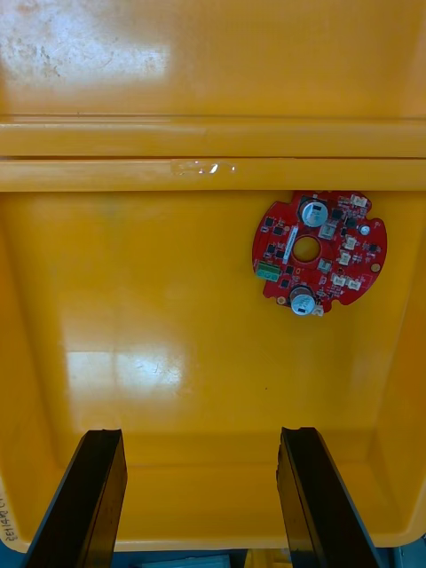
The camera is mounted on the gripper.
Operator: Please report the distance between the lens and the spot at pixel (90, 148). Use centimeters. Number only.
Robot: 16.4
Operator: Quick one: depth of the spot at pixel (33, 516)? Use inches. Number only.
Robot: 11.6
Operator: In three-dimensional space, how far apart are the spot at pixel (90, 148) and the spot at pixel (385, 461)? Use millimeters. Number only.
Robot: 343
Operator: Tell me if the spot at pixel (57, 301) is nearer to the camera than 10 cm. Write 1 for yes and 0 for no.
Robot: 0
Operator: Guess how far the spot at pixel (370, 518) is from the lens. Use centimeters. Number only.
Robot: 29.0
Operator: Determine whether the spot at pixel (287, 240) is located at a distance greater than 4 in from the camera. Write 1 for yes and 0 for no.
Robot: 1
